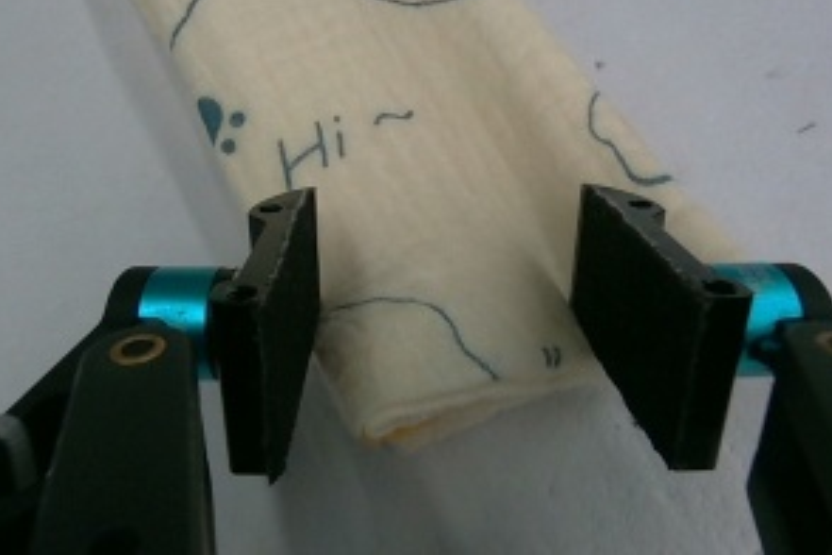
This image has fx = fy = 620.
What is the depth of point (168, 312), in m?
0.074
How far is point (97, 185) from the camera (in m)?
0.129
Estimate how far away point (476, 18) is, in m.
0.130
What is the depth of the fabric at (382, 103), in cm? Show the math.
True span ≈ 7.0 cm
Edge pixels: (229, 181), (540, 24)
Span in the image = √((540 − 229)² + (181 − 24)²) = 348 px
Depth = focal length × true span / span in the image = 620 × 7.0 / 348 = 12.5 cm
